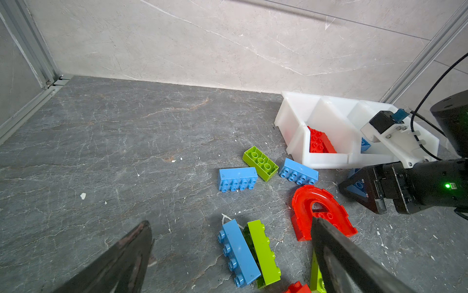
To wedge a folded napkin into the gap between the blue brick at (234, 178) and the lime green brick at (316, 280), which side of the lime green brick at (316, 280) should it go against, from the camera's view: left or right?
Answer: left
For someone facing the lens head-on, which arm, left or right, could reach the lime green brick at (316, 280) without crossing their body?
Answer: left
